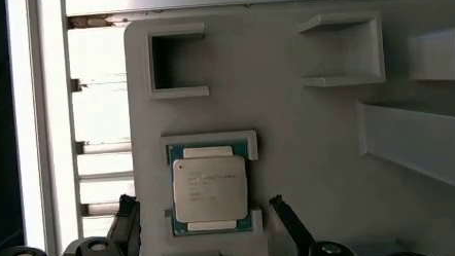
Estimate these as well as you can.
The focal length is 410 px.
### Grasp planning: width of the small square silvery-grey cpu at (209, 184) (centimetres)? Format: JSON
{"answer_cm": 4.2}

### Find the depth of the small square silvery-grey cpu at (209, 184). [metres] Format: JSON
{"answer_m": 0.237}

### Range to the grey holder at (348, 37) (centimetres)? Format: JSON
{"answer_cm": 24.3}

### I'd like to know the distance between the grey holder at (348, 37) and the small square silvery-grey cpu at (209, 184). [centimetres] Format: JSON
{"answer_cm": 12.0}

